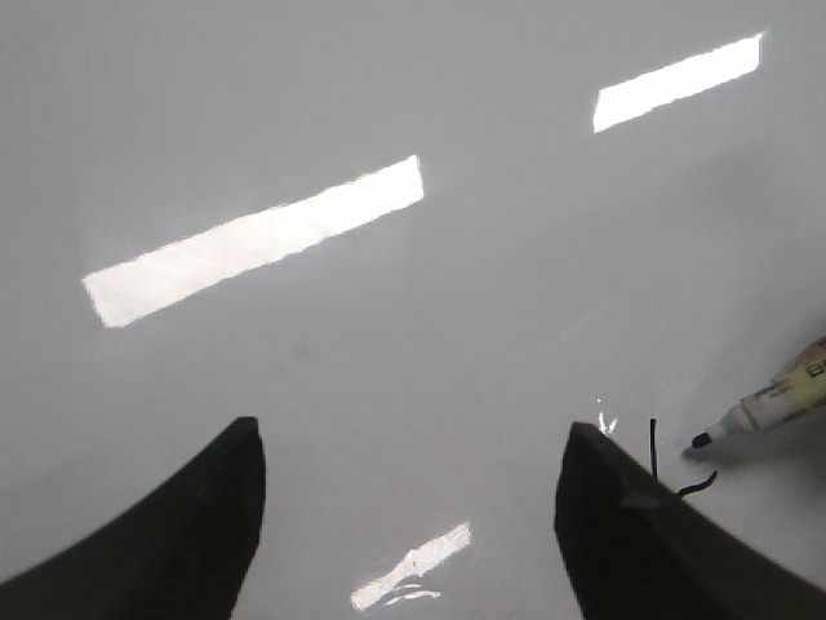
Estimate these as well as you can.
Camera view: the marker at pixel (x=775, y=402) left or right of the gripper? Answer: Confirmed: right.
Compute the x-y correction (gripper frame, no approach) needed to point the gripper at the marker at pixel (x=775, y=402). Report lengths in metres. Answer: Move 0.151 metres to the right and 0.066 metres down.
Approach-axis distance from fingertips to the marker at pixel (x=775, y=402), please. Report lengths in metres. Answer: Roughly 0.131 metres ahead of the tips.
